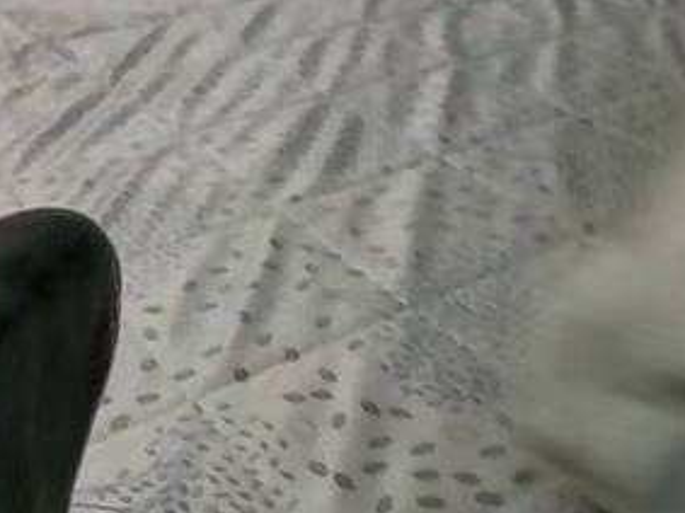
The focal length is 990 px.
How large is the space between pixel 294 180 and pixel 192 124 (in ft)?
0.305

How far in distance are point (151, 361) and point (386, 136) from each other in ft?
0.709

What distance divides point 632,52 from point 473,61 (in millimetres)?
111

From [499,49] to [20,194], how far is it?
32.5 centimetres

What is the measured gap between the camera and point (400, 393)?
1.174 feet

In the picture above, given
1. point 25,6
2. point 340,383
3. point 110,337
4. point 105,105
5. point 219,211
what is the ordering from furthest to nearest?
1. point 25,6
2. point 105,105
3. point 219,211
4. point 340,383
5. point 110,337

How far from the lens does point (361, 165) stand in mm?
510

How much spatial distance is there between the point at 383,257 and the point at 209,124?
17.2cm

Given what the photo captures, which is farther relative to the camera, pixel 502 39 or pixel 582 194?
pixel 502 39

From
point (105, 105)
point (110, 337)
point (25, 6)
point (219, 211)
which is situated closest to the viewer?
point (110, 337)

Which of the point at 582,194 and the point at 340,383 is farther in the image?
the point at 582,194

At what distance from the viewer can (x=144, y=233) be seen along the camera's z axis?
45.7 centimetres

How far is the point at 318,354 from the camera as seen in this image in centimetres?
37.6

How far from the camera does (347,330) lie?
389 millimetres

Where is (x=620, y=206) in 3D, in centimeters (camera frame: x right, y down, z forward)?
(13.4, -2.4, 47.0)

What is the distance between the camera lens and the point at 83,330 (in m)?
0.093

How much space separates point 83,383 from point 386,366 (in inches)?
11.00

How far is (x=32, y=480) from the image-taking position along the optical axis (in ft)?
0.269

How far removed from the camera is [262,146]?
53.2 cm

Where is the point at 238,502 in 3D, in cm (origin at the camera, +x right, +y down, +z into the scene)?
(-3.3, 7.7, 31.5)

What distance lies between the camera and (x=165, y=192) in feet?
1.603

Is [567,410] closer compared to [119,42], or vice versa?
[567,410]

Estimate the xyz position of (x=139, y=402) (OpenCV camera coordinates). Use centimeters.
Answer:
(-7.3, 5.2, 35.6)
